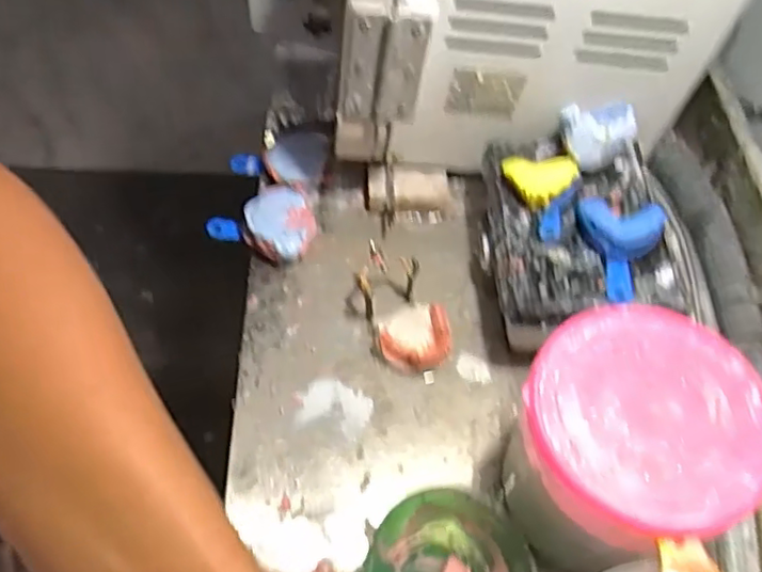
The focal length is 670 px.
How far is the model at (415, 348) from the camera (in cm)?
64.2
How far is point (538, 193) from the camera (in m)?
0.617
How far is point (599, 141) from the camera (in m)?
0.626
